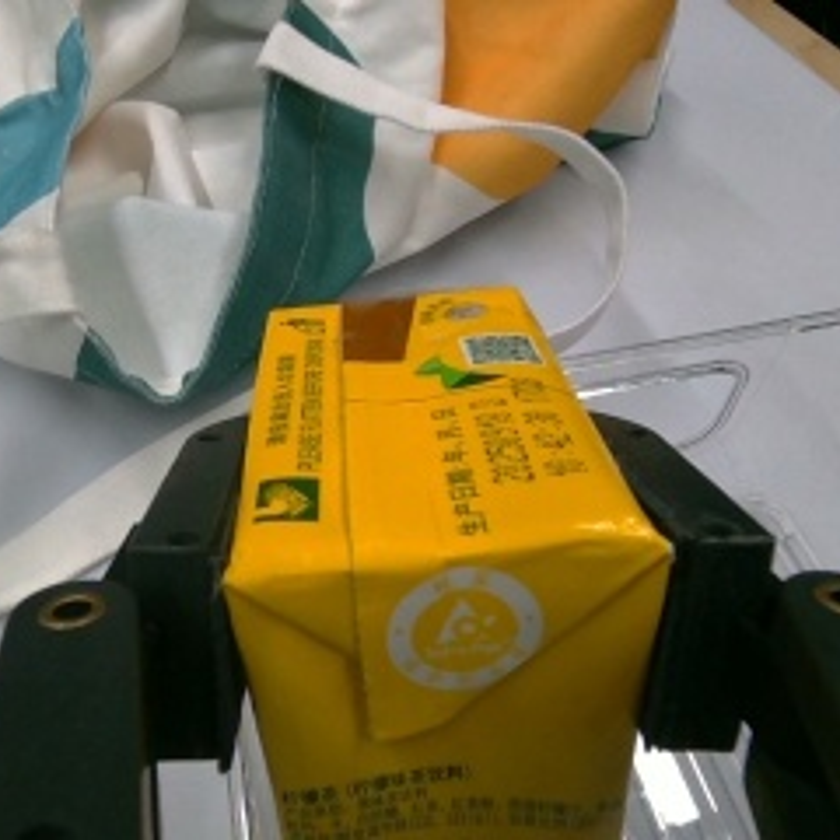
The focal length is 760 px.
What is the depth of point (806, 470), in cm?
23.9
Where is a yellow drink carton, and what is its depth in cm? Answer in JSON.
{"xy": [449, 575], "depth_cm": 6.4}
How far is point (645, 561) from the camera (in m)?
0.066
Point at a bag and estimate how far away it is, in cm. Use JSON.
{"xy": [138, 169], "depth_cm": 30.2}
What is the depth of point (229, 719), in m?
0.072
